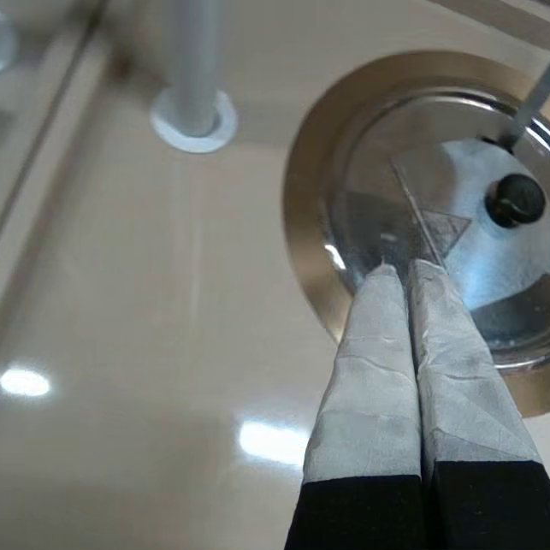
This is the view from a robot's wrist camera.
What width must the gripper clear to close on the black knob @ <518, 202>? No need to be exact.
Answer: 5 cm
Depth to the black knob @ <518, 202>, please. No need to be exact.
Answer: 42 cm
